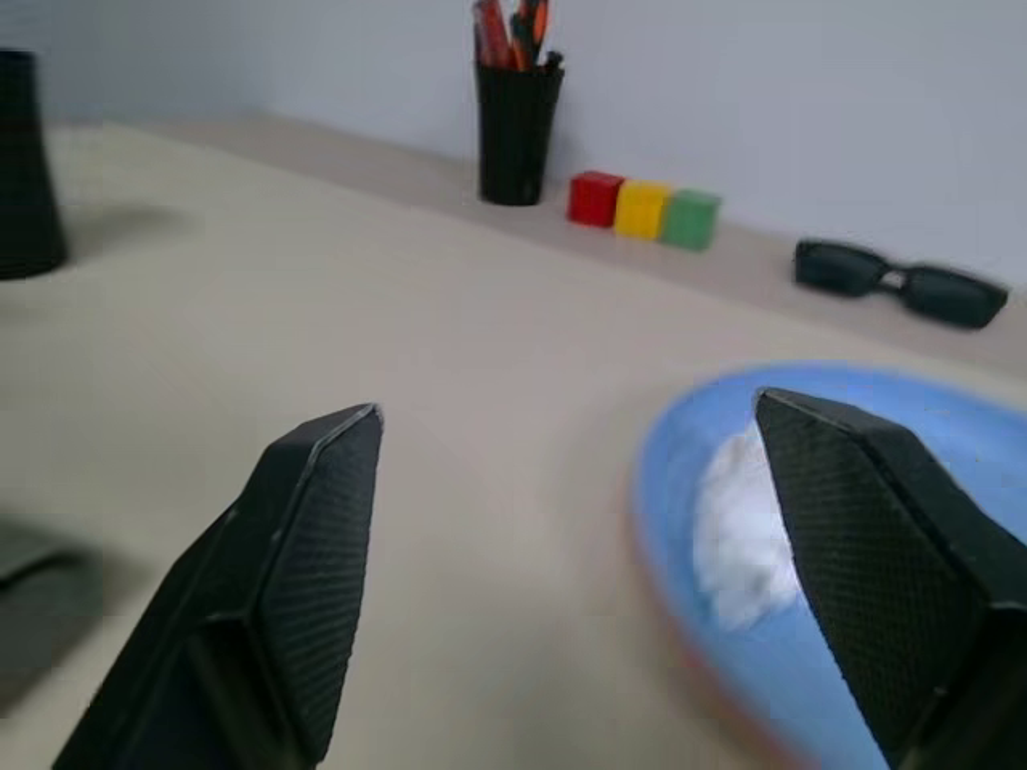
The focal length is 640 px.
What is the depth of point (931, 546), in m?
0.06
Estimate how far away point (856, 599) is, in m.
0.07
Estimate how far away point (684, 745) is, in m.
0.16
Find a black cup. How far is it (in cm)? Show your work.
Pixel: (504, 156)
Edges: (519, 72), (519, 204)
Apparent size = 204 − 72 = 132 px
Real size ≈ 11.6 cm
Distance = focal length × real size ÷ apparent size = 640 × 11.6 ÷ 132 = 56.2 cm
